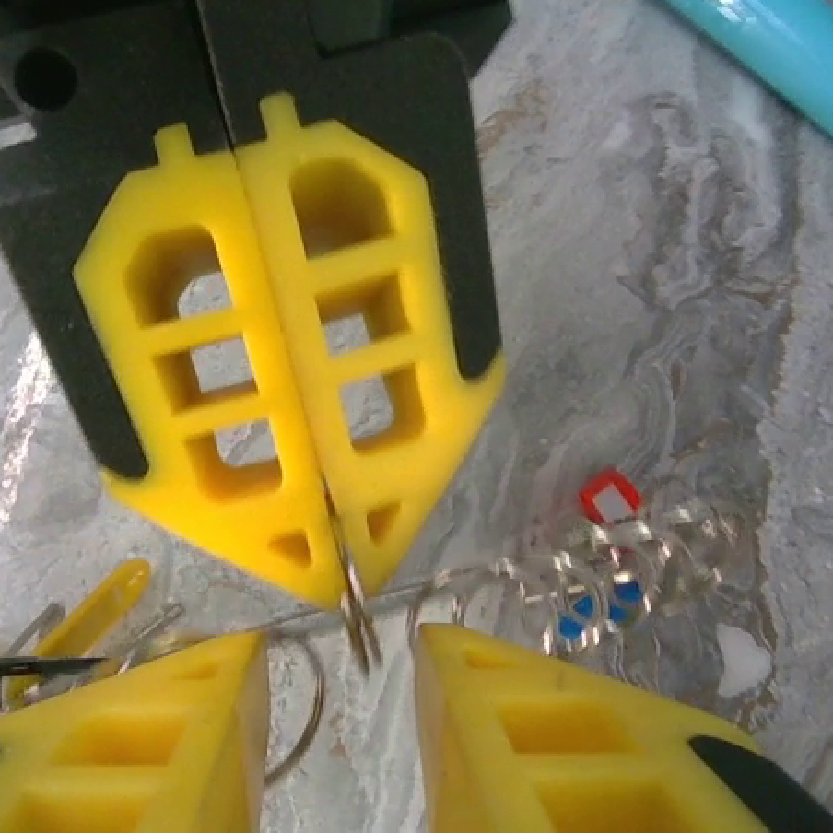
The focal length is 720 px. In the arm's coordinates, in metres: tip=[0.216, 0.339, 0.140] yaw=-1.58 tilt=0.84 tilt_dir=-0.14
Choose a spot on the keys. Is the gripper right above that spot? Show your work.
Keys: at (605, 498)
Spot straight below the gripper: (281, 675)
Gap right in the picture ≈ 0.105 m
Gap up in the picture ≈ 0.052 m
Picture right, in the arm's axes = (cos(yaw), sin(yaw)) = (cos(-1.58), sin(-1.58)) = (-0.009, -1.000)
Picture up, in the arm's axes = (-sin(yaw), cos(yaw)) = (1.000, -0.009)
Move = gap right * picture right + gap up * picture up = 0.105 * (-0.009, -1.000) + 0.052 * (1.000, -0.009) = (0.051, -0.105) m
New position = tip + move = (0.216, 0.339) + (0.051, -0.105) = (0.267, 0.234) m
Length of the move = sqrt(0.051^2 + (-0.105)^2) = 0.117 m
Lined up (within 0.02 m)? 0.117 >= 0.02, so no
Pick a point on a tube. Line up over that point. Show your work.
Tube: at (776, 32)
Spot straight below the gripper: (281, 675)
Gap right in the picture ≈ 0.194 m
Gap up in the picture ≈ 0.237 m
Picture right, in the arm's axes = (cos(yaw), sin(yaw)) = (cos(-1.58), sin(-1.58)) = (-0.009, -1.000)
Picture up, in the arm's axes = (-sin(yaw), cos(yaw)) = (1.000, -0.009)
Move = gap right * picture right + gap up * picture up = 0.194 * (-0.009, -1.000) + 0.237 * (1.000, -0.009) = (0.235, -0.196) m
New position = tip + move = (0.216, 0.339) + (0.235, -0.196) = (0.451, 0.143) m
Length of the move = sqrt(0.235^2 + (-0.196)^2) = 0.306 m
Lined up before moving (within 0.02 m)? 0.306 >= 0.02, so no
